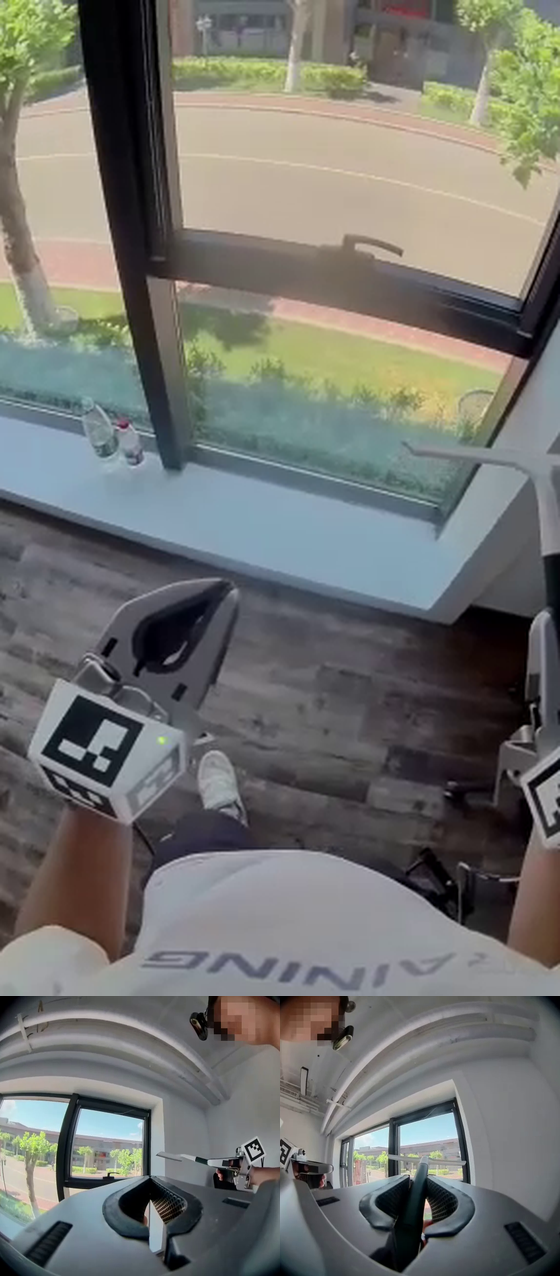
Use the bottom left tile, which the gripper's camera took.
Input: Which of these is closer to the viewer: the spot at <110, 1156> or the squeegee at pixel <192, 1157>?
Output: squeegee at pixel <192, 1157>
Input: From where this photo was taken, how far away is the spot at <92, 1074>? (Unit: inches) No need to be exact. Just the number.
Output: 24
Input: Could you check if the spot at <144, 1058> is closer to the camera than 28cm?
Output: no
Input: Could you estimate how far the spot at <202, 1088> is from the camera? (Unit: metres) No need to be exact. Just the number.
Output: 0.83
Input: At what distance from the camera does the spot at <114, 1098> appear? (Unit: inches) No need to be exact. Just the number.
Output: 34
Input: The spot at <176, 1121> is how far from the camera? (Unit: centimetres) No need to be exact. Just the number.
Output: 89
